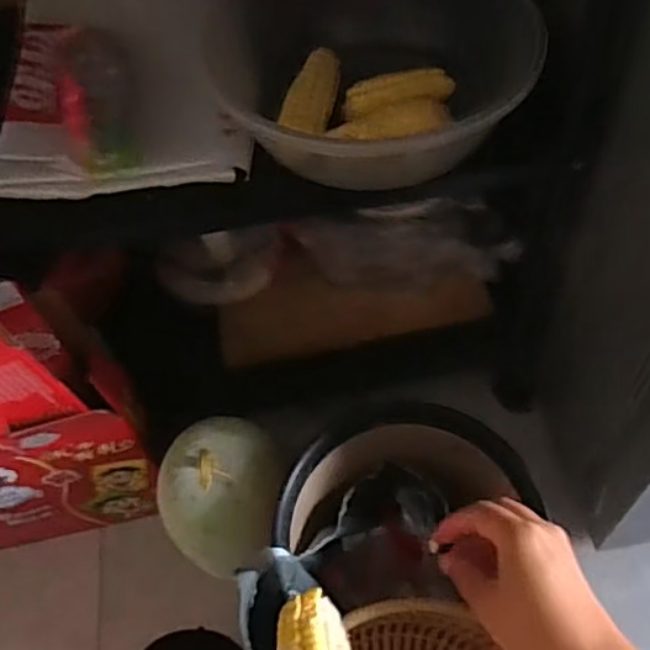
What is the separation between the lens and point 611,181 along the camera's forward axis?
0.678 meters

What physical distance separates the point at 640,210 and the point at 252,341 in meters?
0.519

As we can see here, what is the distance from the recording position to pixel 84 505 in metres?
0.904

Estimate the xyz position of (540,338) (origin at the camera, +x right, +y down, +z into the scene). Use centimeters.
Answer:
(28.1, 1.7, 93.1)

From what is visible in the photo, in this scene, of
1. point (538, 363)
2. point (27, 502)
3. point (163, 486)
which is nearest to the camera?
point (163, 486)

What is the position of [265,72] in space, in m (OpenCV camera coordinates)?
(-0.061, -0.261, 0.737)

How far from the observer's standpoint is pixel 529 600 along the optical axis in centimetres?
38.2

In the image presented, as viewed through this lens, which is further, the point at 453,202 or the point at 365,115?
the point at 453,202

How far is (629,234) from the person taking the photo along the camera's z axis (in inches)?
26.10

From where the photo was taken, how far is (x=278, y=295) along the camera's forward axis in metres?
0.979

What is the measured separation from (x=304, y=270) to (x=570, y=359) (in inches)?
14.45

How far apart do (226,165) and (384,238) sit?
0.822ft

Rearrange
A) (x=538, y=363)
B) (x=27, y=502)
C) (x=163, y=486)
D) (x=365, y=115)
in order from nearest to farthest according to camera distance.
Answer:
(x=365, y=115) < (x=163, y=486) < (x=27, y=502) < (x=538, y=363)

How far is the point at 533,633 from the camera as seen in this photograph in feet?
1.237

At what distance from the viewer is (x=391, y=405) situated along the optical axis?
1018 mm

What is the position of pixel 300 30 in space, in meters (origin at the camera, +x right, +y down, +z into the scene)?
(-0.025, -0.297, 0.719)

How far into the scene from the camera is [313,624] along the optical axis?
0.382 m

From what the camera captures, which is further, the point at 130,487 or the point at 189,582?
the point at 189,582

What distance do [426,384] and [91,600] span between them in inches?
20.48

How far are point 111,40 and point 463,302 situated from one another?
539 millimetres

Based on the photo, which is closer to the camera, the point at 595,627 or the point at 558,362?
the point at 595,627

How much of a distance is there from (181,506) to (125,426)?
0.108 m

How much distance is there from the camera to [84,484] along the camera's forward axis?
85.1 cm
